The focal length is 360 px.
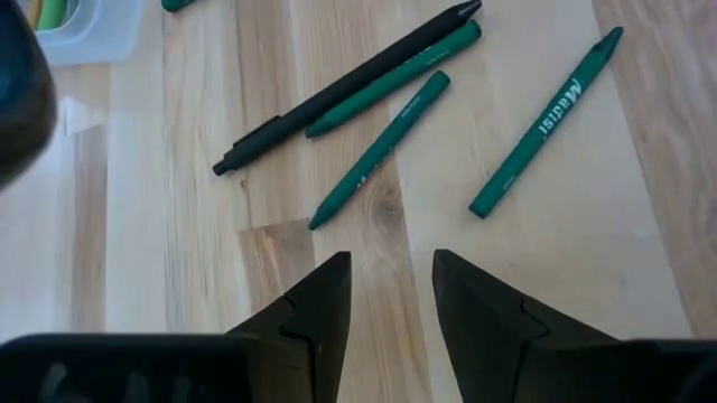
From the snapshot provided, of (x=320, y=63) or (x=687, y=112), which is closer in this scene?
(x=687, y=112)

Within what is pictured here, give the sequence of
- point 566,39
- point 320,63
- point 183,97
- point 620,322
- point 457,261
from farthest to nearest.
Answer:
1. point 183,97
2. point 320,63
3. point 566,39
4. point 620,322
5. point 457,261

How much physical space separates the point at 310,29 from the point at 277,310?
0.525 ft

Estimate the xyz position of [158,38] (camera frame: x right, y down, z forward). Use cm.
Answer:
(-12.4, -10.2, 21.9)

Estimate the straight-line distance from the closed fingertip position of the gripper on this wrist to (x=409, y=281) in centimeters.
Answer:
4.2

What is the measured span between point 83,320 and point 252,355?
22.6cm

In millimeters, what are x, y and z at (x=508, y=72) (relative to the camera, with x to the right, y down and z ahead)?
(61, -55, 149)

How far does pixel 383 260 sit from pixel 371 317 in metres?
0.024

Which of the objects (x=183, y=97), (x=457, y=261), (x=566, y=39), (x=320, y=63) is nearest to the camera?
(x=457, y=261)

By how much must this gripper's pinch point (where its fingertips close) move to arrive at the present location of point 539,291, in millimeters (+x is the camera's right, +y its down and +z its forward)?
(55, 13, 23)

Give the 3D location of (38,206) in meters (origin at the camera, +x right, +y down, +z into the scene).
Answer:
(-0.206, 0.001, 0.229)

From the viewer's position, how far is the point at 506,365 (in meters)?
0.064

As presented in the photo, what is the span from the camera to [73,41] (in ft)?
0.646

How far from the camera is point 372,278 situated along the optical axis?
15.3cm

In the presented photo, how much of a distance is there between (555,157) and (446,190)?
4.3cm

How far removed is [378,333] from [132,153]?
17.4cm

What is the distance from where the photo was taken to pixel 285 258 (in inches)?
6.61

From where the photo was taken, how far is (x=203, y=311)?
6.97 inches

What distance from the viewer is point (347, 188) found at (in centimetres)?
15.9

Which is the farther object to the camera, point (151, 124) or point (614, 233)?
point (151, 124)

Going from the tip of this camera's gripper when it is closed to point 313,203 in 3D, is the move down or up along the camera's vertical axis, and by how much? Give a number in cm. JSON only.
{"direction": "up", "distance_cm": 2.0}

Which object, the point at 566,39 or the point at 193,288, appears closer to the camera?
the point at 566,39

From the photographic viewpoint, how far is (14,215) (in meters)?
0.235

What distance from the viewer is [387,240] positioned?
154 mm

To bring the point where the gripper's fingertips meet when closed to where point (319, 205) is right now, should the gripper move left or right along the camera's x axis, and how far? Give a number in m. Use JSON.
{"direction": "left", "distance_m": 0.029}

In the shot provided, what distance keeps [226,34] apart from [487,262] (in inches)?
7.18

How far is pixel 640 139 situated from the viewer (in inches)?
5.13
